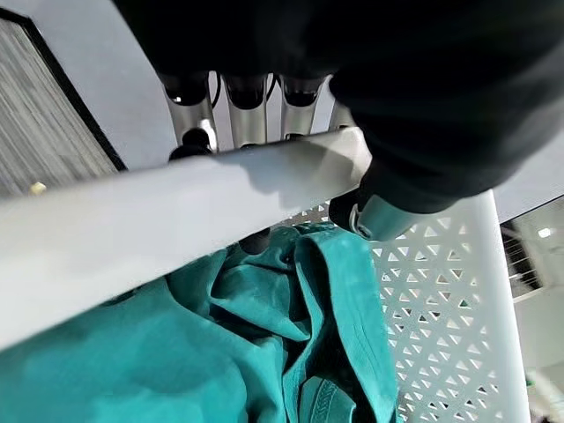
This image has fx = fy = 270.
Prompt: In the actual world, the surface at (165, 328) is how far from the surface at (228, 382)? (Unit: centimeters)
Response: about 3.6 cm

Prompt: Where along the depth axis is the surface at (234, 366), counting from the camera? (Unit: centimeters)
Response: about 12.2 cm

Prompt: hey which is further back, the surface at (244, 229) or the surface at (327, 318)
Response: the surface at (327, 318)

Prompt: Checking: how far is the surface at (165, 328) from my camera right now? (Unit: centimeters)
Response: about 11.9 cm

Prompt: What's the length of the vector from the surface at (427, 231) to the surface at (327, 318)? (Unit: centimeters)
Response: about 7.9 cm

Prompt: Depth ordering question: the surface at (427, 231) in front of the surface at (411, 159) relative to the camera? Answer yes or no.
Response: no

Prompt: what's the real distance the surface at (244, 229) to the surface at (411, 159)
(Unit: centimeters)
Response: about 5.1 cm

